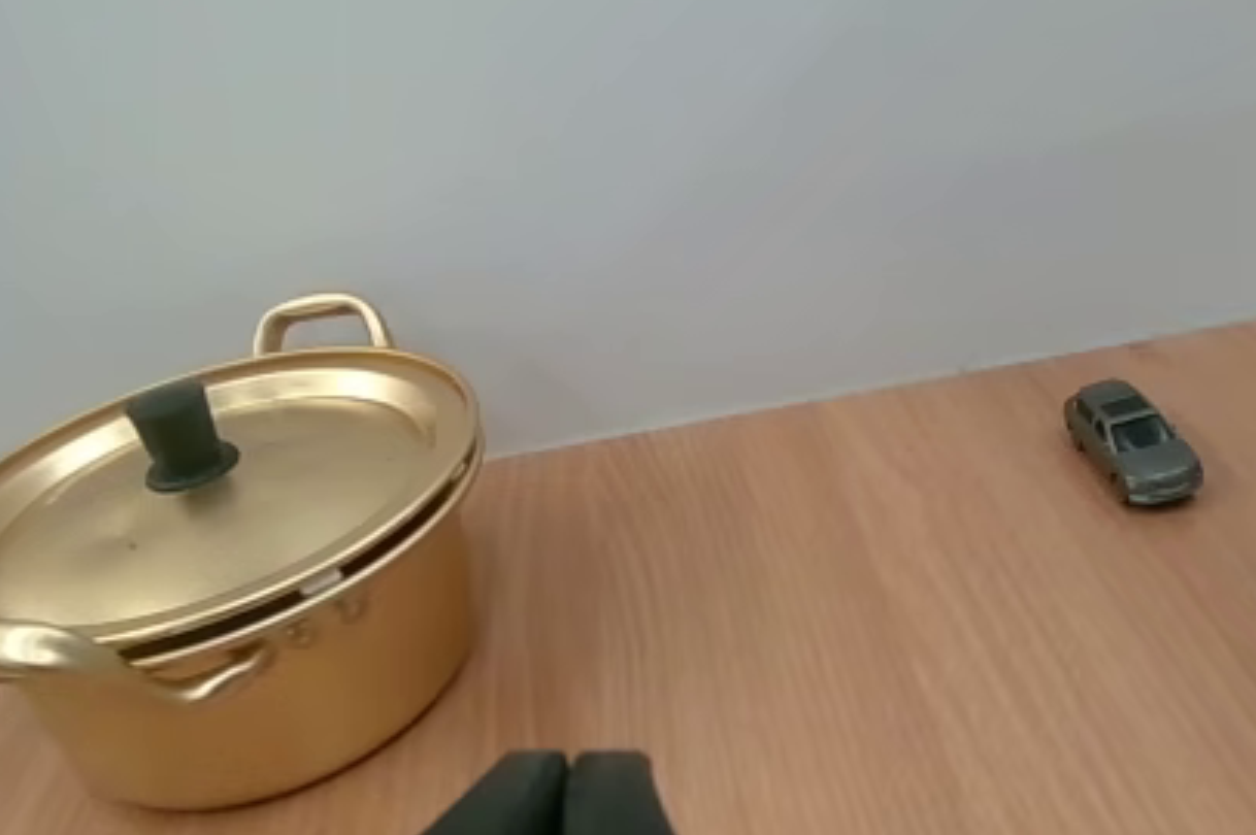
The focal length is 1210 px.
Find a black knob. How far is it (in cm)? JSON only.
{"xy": [171, 415], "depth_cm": 34.2}
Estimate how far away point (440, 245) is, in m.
0.46
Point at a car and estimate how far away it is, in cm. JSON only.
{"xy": [1139, 453], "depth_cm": 39.6}
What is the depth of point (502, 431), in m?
0.50
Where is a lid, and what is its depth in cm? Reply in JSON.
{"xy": [199, 499], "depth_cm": 34.3}
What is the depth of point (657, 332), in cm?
48.5
